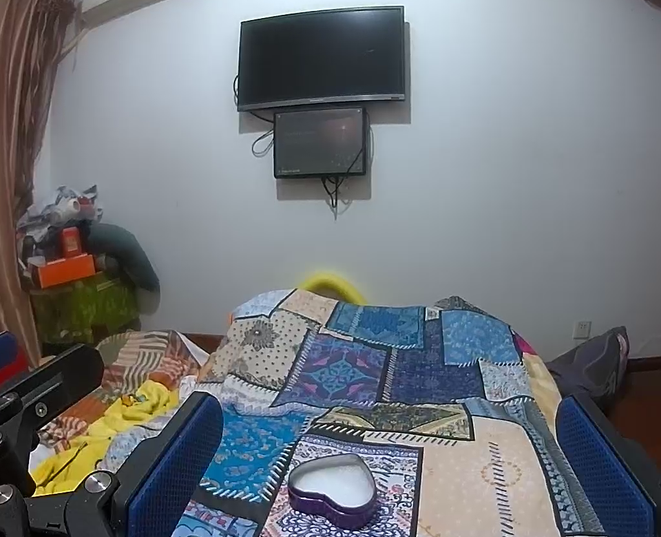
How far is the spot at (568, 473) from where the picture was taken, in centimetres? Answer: ~41 centimeters
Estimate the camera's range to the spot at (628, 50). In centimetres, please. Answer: ~127 centimeters
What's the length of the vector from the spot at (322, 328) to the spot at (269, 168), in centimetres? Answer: ~99 centimeters
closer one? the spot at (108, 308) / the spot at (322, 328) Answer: The spot at (322, 328)
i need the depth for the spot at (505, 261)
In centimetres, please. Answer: ~162 centimeters
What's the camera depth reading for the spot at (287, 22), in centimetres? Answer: ~150 centimeters
